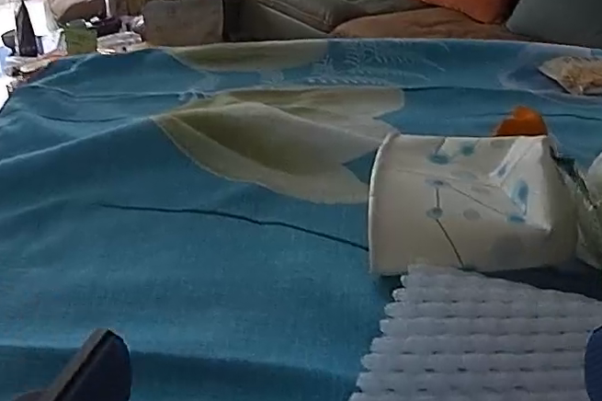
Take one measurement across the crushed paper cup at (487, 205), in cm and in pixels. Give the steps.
True span ≈ 7.5 cm
Edge pixels: (368, 205), (575, 205)
Span in pixels = 575 − 368 = 207 px
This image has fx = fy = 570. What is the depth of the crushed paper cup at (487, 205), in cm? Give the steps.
Distance = focal length × true span ÷ span in pixels = 570 × 7.5 ÷ 207 = 20.7 cm
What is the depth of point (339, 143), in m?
0.289
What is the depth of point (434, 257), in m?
0.190
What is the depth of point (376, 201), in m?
0.201
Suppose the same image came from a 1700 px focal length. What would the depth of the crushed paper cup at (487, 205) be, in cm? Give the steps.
Distance = focal length × true span ÷ span in pixels = 1700 × 7.5 ÷ 207 = 61.6 cm
